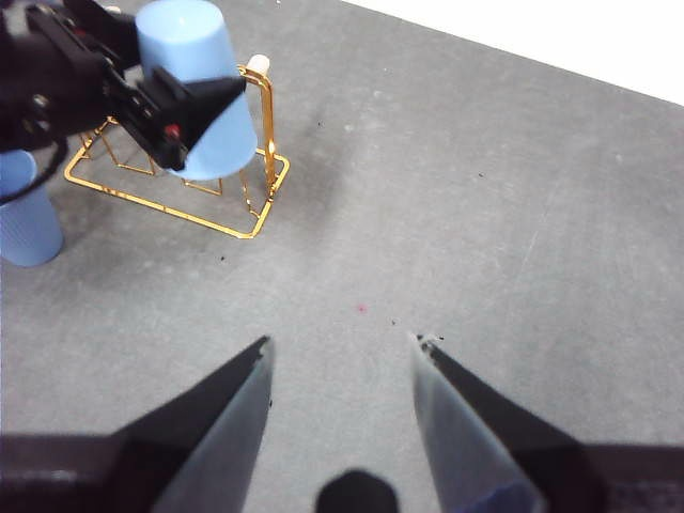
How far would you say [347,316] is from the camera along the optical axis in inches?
19.70

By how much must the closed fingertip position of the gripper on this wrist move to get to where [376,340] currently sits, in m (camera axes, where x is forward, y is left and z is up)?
(0.358, -0.027, -0.062)

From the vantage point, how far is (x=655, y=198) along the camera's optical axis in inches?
25.78

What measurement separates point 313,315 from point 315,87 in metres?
0.35

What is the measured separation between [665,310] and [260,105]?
1.824 feet

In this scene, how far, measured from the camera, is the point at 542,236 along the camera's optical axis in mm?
591

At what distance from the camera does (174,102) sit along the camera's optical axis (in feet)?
1.00

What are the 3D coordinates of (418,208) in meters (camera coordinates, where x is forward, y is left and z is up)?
(0.587, -0.083, 0.056)

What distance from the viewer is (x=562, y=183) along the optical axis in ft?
2.11

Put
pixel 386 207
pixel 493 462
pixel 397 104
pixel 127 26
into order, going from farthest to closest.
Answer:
pixel 397 104, pixel 386 207, pixel 127 26, pixel 493 462

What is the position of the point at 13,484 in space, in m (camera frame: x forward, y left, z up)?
(0.051, 0.036, -0.025)

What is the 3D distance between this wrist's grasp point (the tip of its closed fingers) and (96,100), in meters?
0.26

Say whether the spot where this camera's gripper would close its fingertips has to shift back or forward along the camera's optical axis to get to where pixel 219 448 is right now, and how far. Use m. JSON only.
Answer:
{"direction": "back", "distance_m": 0.048}

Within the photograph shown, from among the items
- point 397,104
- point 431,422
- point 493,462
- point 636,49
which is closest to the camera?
point 493,462

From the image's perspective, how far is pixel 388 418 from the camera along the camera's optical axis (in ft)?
1.49

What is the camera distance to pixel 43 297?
18.20 inches

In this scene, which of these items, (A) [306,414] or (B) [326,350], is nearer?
(A) [306,414]

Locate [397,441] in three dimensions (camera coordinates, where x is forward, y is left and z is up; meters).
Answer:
(0.444, -0.043, -0.172)

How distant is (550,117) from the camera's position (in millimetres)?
712

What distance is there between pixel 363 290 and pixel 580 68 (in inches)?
21.85

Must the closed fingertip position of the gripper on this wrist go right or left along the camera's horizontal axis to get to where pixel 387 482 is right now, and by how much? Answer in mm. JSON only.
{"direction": "right", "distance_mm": 32}

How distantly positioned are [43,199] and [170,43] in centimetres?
22.1

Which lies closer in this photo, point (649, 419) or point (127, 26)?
point (127, 26)

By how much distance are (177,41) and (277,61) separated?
0.40 meters

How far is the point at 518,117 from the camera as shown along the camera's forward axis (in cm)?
70.1

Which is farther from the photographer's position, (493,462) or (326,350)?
(326,350)

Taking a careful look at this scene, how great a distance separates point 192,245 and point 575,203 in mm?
476
